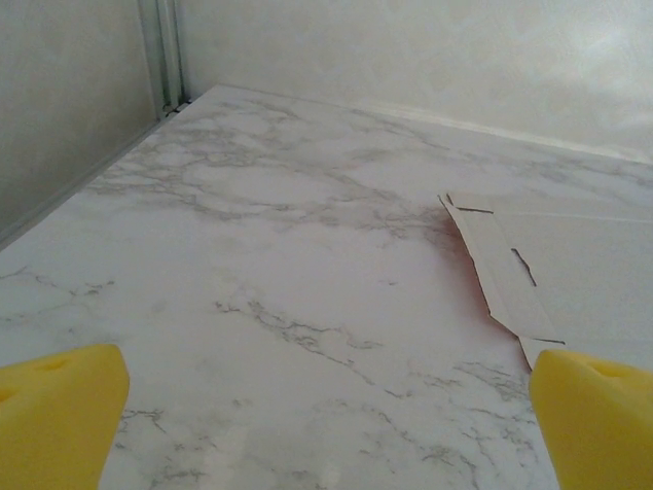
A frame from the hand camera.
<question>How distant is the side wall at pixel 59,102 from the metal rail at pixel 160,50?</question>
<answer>roughly 15.9 centimetres</answer>
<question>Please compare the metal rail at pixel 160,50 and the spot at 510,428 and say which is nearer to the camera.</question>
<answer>the spot at 510,428</answer>
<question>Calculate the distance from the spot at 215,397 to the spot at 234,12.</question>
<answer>roughly 41.5 centimetres</answer>
